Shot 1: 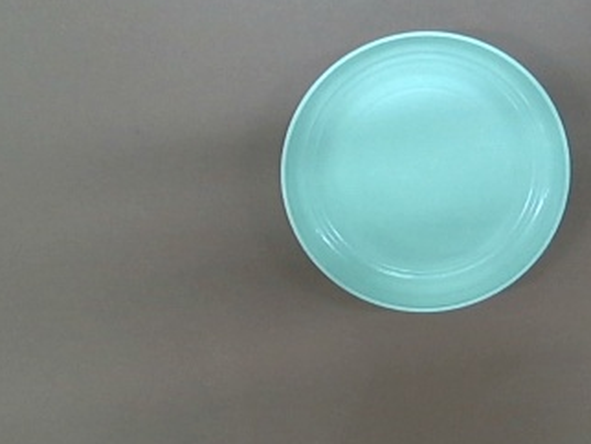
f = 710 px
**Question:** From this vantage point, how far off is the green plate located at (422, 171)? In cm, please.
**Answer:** 50.1

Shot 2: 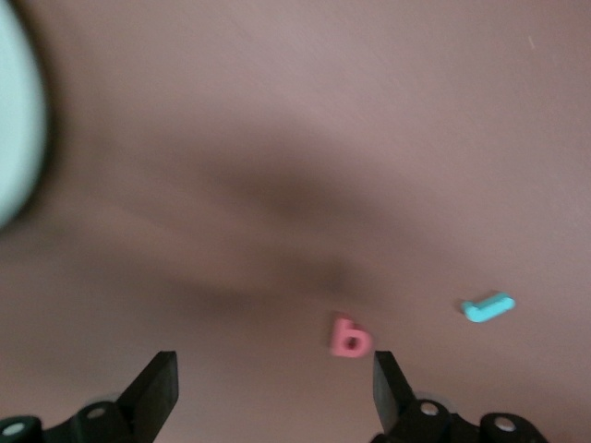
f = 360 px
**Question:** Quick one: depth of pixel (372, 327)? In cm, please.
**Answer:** 26.3

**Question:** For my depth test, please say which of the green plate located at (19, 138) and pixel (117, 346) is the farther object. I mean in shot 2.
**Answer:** pixel (117, 346)

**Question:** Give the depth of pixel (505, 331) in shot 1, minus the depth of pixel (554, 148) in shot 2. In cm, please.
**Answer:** 31.1

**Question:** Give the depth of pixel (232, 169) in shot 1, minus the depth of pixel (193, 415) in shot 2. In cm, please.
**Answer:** 23.4

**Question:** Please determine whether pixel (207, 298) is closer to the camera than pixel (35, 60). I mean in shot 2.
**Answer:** No

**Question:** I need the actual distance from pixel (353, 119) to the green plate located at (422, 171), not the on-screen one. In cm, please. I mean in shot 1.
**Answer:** 6.2

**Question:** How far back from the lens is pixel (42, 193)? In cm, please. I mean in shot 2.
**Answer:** 22.8

